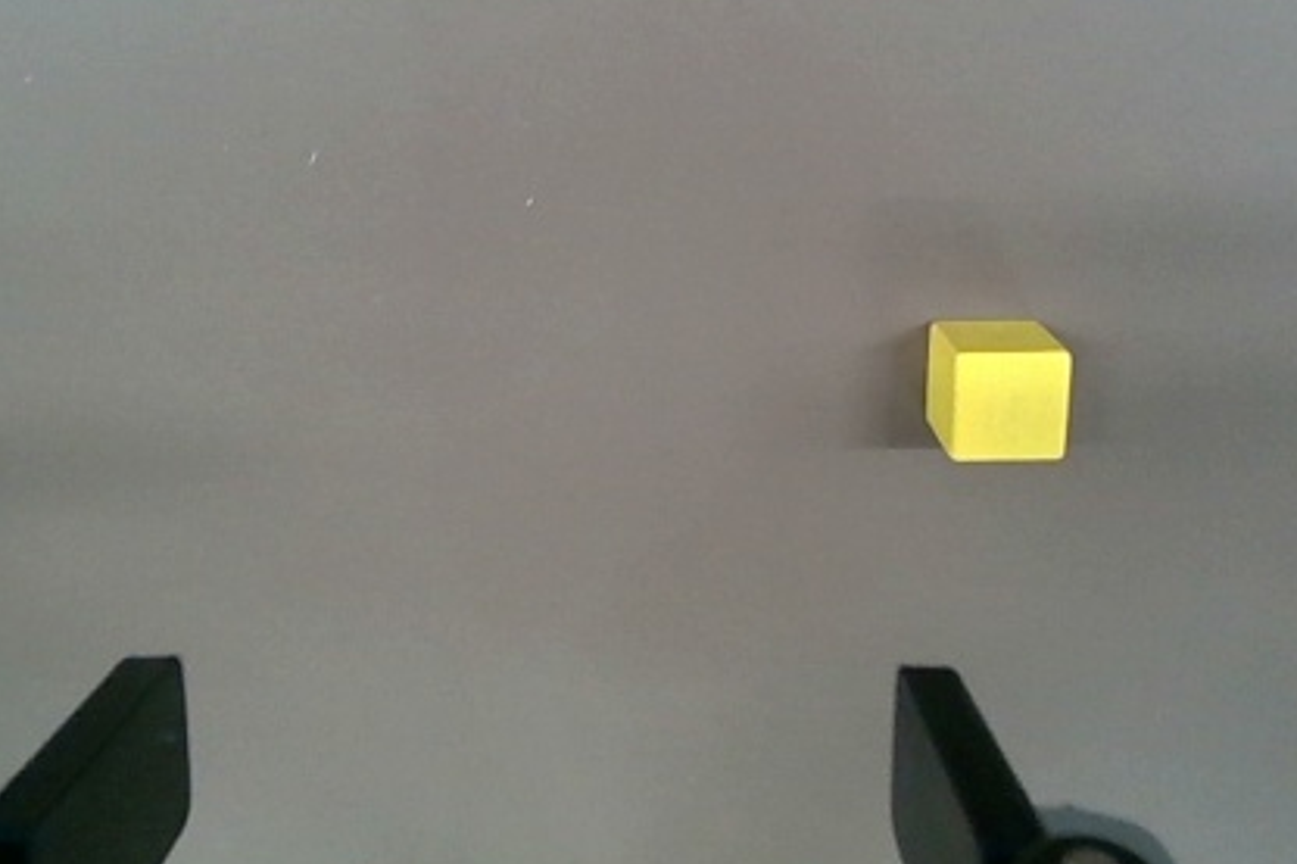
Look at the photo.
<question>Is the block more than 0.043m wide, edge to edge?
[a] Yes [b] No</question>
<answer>a</answer>
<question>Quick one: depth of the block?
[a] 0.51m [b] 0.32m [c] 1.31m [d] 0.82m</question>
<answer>a</answer>
